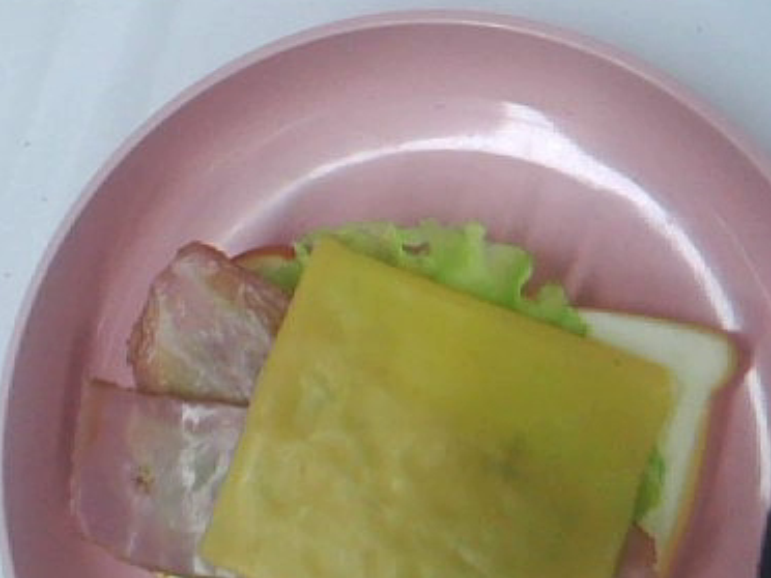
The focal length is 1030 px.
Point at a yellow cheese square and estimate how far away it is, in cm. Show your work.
Location: (444, 448)
Endpoints: (249, 410), (619, 551)
Apparent span = √((619 - 249)² + (551 - 410)²) = 396 px
Real span ≈ 8.4 cm
Distance from the camera = focal length × real span / apparent span = 1030 × 8.4 / 396 = 21.8 cm
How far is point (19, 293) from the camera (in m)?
0.304
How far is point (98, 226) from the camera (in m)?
0.265
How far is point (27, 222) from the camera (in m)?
0.305
